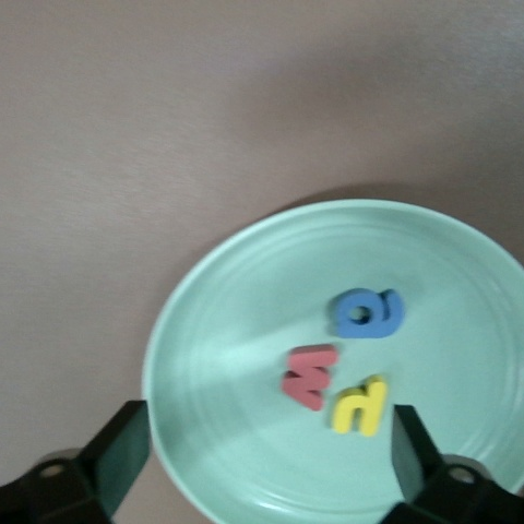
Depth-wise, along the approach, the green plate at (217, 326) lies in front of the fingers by 50 mm.
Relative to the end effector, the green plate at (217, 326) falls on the left.
